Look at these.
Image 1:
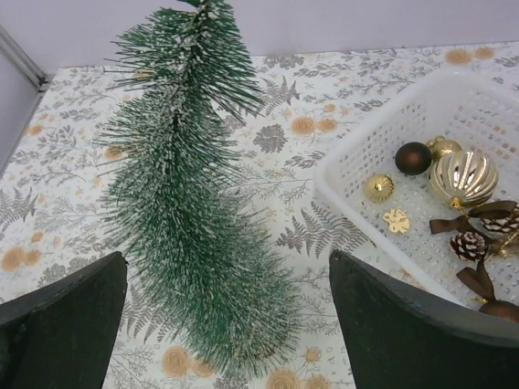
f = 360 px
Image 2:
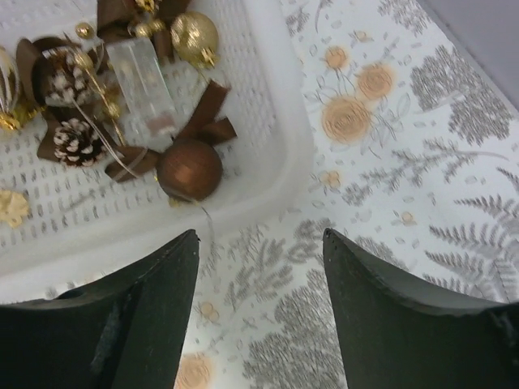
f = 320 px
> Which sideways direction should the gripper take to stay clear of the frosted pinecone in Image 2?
right
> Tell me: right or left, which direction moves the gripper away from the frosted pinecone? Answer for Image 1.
left
